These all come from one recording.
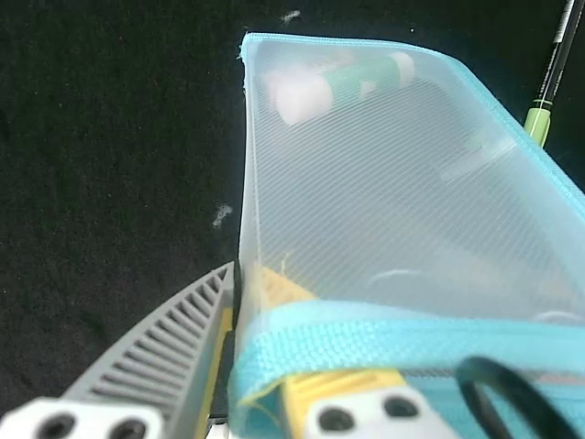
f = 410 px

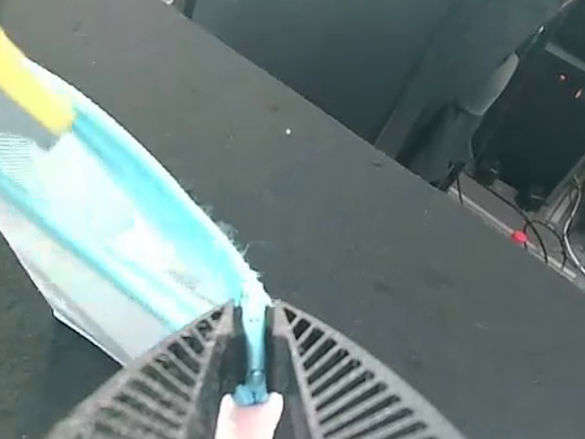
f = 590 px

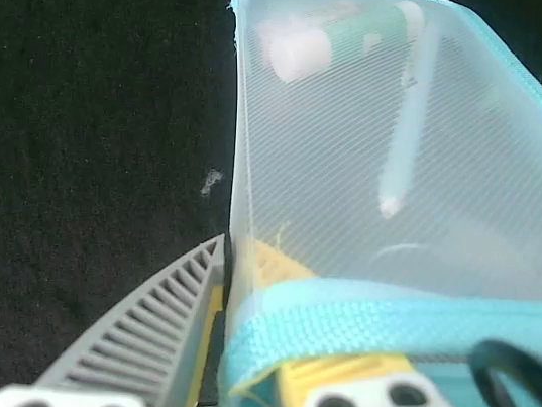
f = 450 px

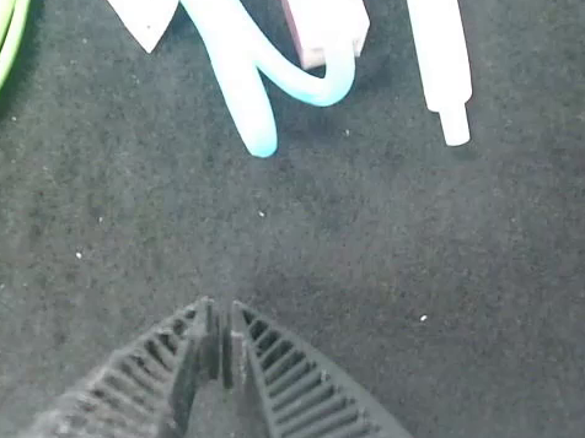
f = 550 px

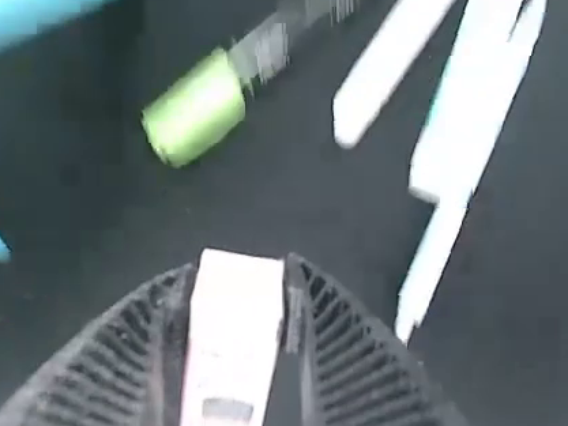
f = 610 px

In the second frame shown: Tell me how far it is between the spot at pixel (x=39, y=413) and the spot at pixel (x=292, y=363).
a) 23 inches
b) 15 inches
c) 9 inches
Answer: c)
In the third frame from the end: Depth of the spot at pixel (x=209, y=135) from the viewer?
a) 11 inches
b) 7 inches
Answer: a)
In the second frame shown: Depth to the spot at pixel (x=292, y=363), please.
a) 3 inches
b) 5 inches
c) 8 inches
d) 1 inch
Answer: b)
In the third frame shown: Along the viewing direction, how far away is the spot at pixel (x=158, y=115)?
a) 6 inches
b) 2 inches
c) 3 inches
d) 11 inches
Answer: d)
